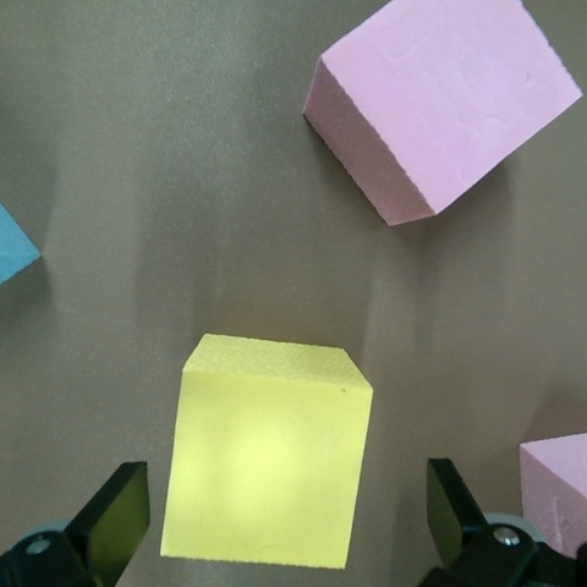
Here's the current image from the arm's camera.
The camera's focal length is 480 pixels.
Query: If the wrist rolled 180 degrees so the camera is upside down, would the yellow block near x=267, y=478 show up to the right or left of the loose pink block near x=438, y=110?
Result: right
Query: To close the sideways distance to the loose pink block near x=438, y=110, should the arm shift right or left as seen by the wrist camera?
Result: right
